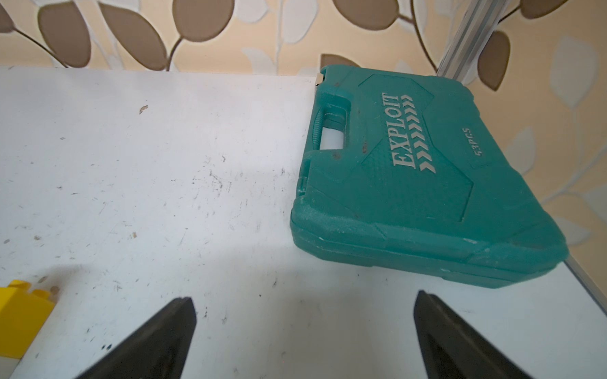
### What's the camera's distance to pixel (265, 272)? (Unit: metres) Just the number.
0.187

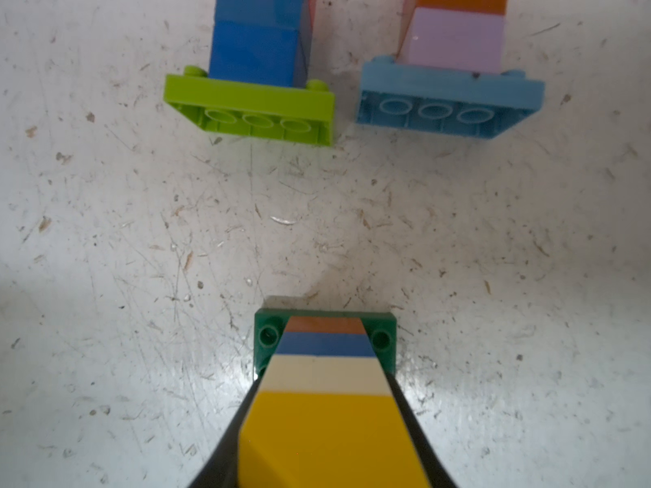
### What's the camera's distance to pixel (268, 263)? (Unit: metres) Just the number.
0.135

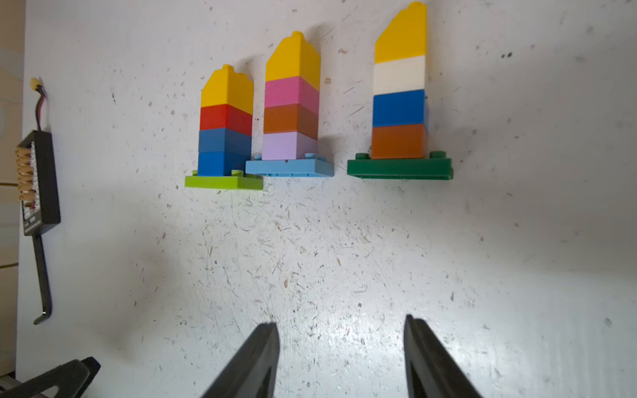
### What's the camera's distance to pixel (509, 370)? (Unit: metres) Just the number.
0.149

